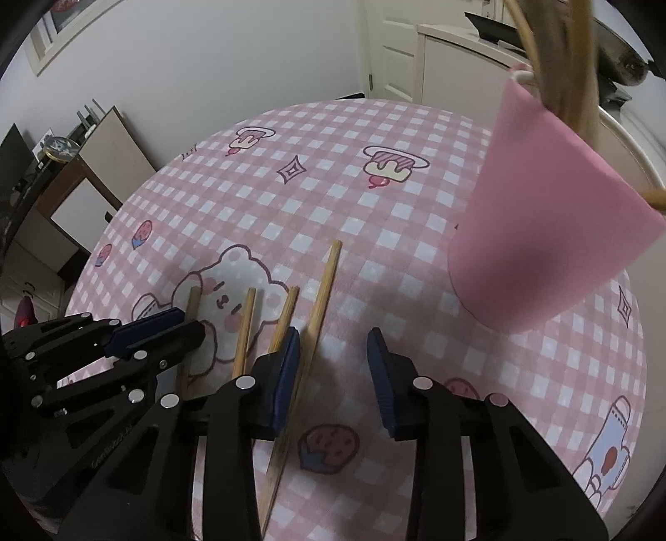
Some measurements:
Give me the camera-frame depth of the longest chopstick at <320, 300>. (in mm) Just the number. 137
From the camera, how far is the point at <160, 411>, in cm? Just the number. 5.9
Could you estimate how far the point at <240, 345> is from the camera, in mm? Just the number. 130
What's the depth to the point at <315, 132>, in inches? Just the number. 8.5
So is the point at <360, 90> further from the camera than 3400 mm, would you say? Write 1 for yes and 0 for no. 0
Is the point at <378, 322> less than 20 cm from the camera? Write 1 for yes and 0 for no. 1
